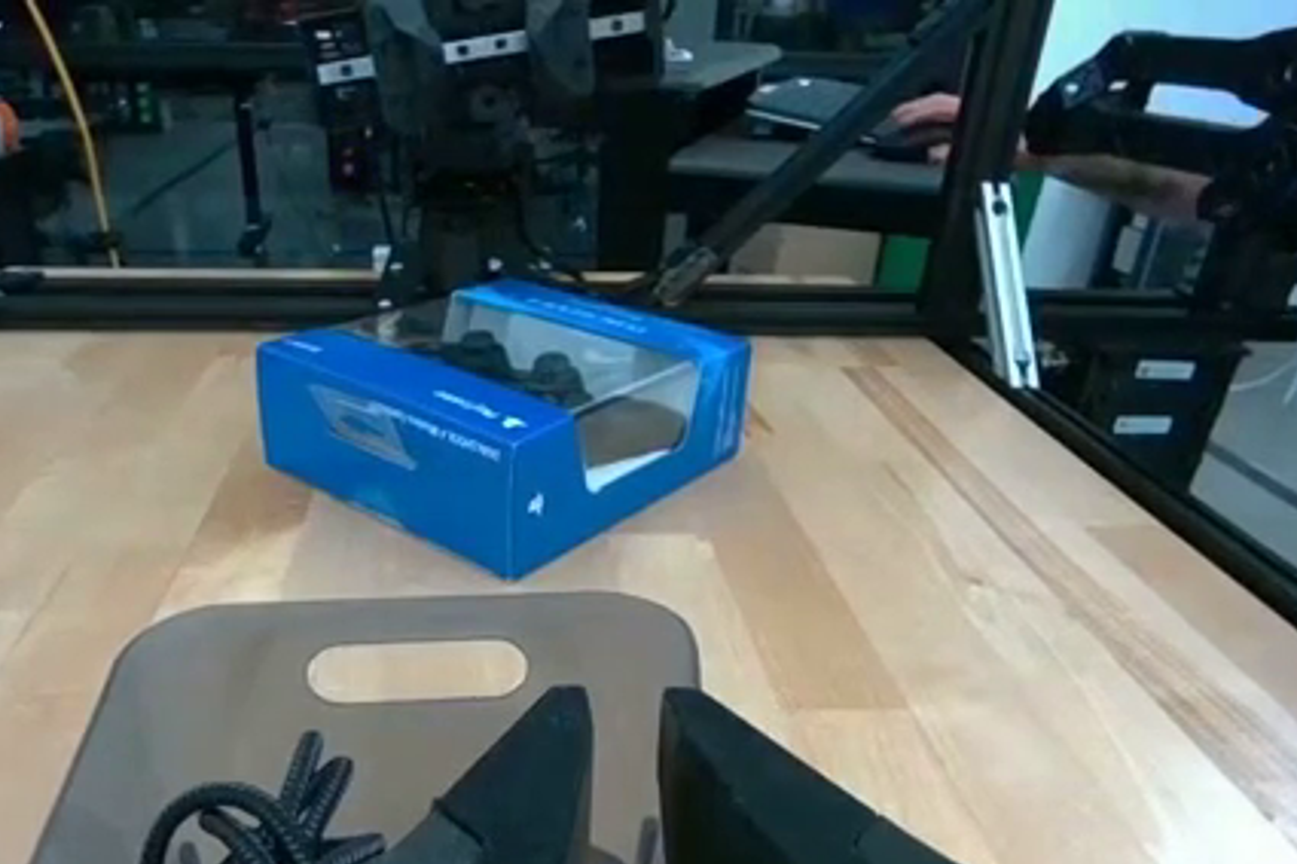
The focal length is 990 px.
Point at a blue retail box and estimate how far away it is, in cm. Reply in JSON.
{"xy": [502, 428], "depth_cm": 41.0}
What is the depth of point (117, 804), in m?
0.215
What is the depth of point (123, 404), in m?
0.589
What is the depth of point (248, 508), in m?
0.478
